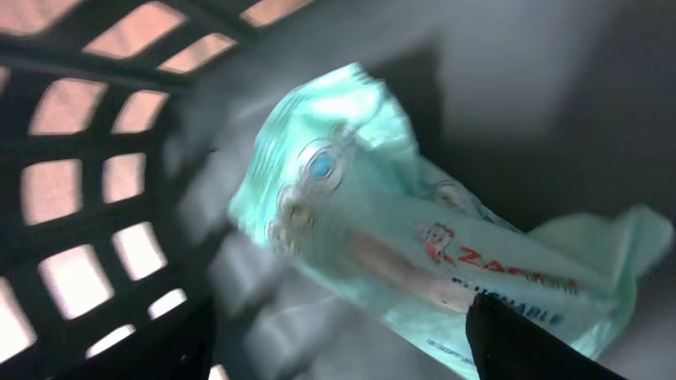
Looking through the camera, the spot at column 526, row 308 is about 99 mm away.
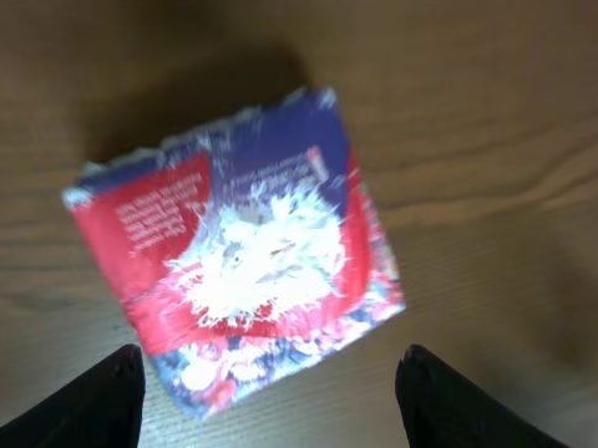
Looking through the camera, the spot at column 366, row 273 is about 201 mm away.
